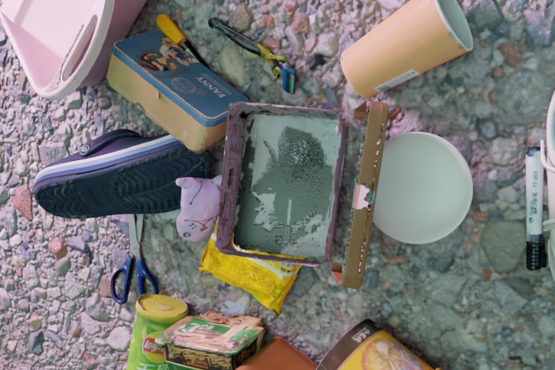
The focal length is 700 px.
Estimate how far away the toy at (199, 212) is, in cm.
89.4
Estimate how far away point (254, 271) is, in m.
0.87
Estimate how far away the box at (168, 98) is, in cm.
85.9
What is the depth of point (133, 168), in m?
0.88
